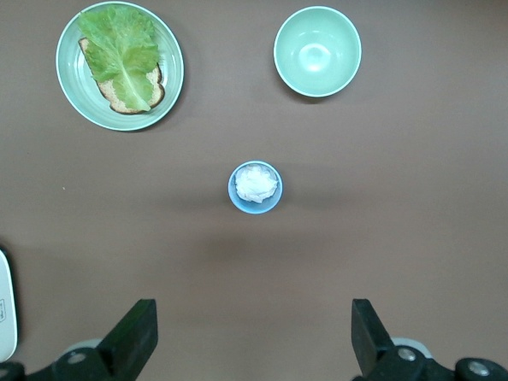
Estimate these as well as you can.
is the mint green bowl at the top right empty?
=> Yes, the mint green bowl is empty.
How much approach distance remains between the fingertips and the filled cup seen at x=255, y=185 (m)? Format: JSON
=> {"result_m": 0.360}
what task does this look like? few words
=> making a sandwich
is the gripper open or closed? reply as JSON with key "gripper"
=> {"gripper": "open"}
Gripper needs to go left or right to reach the filled cup seen at x=255, y=185? Format: JSON
=> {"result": "left"}
